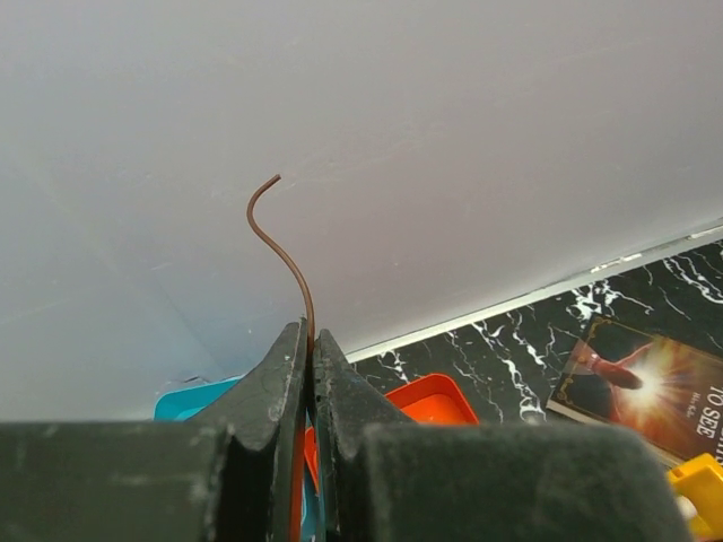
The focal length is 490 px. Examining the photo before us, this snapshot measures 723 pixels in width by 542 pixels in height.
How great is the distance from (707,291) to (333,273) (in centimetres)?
46.3

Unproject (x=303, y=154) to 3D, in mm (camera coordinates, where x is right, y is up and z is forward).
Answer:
(-53, 105, 439)

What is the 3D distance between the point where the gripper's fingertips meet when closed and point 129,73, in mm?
300

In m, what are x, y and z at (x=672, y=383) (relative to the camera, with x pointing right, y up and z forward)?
(0.339, -0.123, 0.562)

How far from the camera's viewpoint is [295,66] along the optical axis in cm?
38.0

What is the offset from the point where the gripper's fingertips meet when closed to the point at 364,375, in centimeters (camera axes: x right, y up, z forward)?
(1.9, -11.6, 48.6)

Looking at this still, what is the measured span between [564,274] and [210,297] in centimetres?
46.2

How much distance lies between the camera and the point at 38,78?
0.328 meters

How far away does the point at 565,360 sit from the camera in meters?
0.606

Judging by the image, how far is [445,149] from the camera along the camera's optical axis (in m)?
0.483

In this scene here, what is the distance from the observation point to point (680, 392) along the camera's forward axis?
553mm

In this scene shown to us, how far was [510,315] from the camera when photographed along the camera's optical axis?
2.156 ft

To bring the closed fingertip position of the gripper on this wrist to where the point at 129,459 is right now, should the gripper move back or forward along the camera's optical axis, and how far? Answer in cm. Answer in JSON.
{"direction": "back", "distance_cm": 11.8}

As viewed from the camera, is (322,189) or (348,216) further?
(348,216)

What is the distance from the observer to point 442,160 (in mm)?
491

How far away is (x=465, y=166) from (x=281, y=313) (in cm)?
26.8

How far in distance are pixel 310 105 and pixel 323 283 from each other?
0.223 metres

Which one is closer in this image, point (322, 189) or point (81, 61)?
point (81, 61)

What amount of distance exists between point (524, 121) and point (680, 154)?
0.751ft

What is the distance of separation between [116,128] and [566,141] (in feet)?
1.411

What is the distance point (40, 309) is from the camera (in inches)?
18.66

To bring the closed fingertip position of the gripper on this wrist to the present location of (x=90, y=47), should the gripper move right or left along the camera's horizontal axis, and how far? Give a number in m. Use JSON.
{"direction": "left", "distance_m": 0.173}

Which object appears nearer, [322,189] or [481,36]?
[481,36]

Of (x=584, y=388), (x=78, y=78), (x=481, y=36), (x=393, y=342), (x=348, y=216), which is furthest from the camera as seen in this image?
(x=393, y=342)

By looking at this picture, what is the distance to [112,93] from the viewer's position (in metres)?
0.351

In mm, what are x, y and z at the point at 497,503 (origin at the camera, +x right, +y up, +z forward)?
(8, -15, 31)

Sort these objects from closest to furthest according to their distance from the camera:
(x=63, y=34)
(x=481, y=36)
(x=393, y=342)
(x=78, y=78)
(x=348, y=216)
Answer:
(x=63, y=34), (x=78, y=78), (x=481, y=36), (x=348, y=216), (x=393, y=342)
